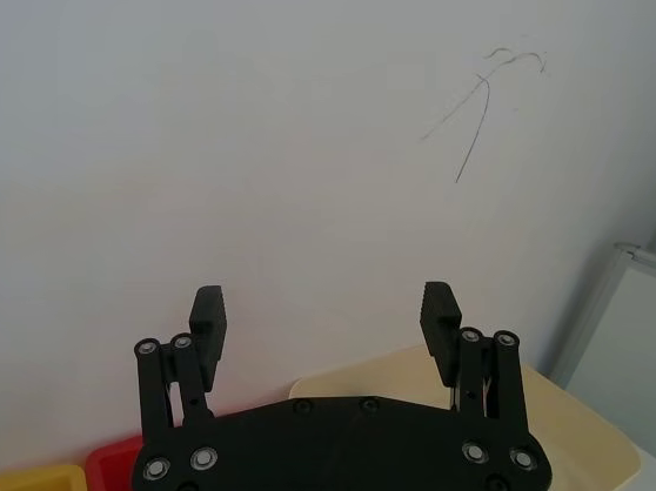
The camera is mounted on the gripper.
what is distance of the spot at <280, 101> to the camera
(Unit: inches) Use a full sentence. Answer: The range from the camera to the spot at <280, 101> is 13.8 inches.
Work out how far the spot at <492, 486> is from the spot at <4, 395>. (Unit: inches) Use a full sentence. Answer: A straight line from the spot at <492, 486> to the spot at <4, 395> would be 13.0 inches long.
What's the z-distance of the spot at <53, 123> from the camera, in inches? Use a full sentence. Answer: The camera's distance to the spot at <53, 123> comes out to 10.4 inches.
How far is the spot at <523, 140> from me, looking through this camera, in inches? Use a full sentence. Answer: Along the camera's viewing axis, the spot at <523, 140> is 21.2 inches out.
how far away is the spot at <53, 123> from the spot at <523, 140>
(Unit: inches) Use a full sentence. Answer: The vector from the spot at <523, 140> to the spot at <53, 123> has a length of 18.6 inches.
